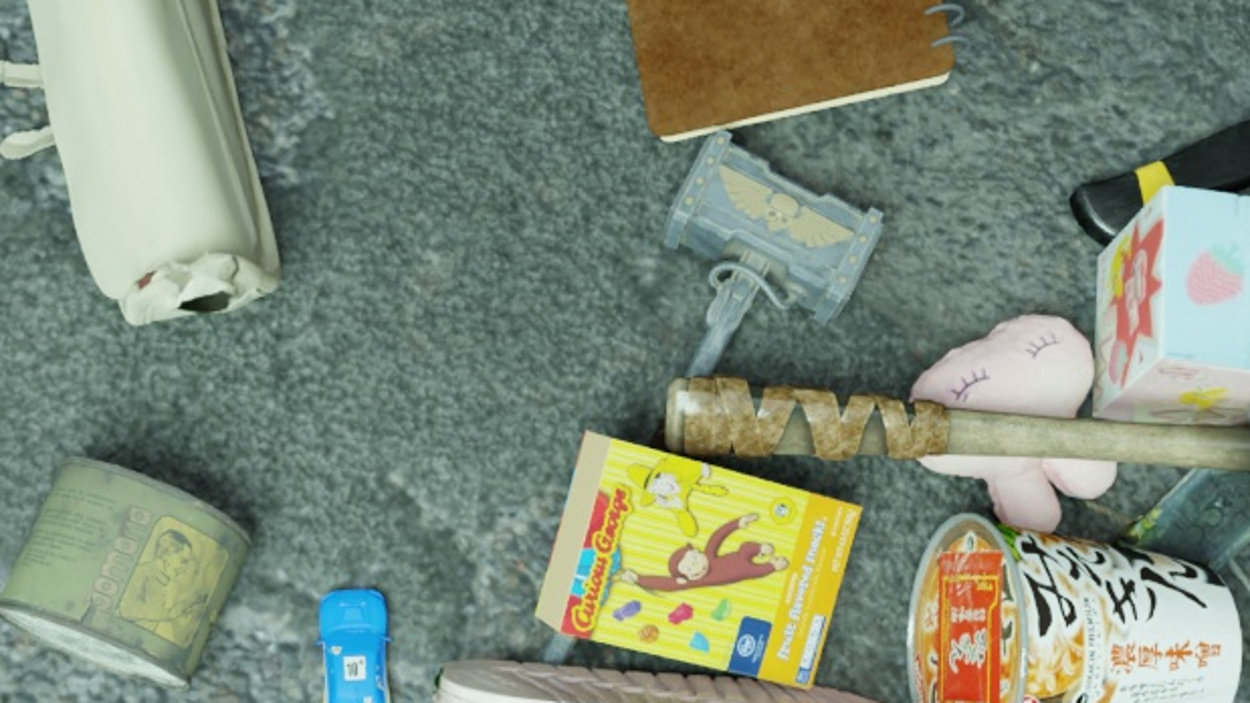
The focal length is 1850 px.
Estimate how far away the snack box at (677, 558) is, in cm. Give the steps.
Opposite edges: (555, 538), (833, 614)
Real size: about 13.3 cm
Size in the image = sqrt((833 - 555)^2 + (614 - 538)^2) = 288 px
Distance = focal length * real size / size in the image = 1850 * 13.3 / 288 = 85.4 cm
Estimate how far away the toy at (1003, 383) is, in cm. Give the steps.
Opposite edges: (1021, 315), (1023, 529)
Real size: about 10.7 cm
Size in the image = sqrt((1023 - 1021)^2 + (529 - 315)^2) = 214 px
Distance = focal length * real size / size in the image = 1850 * 10.7 / 214 = 92.5 cm
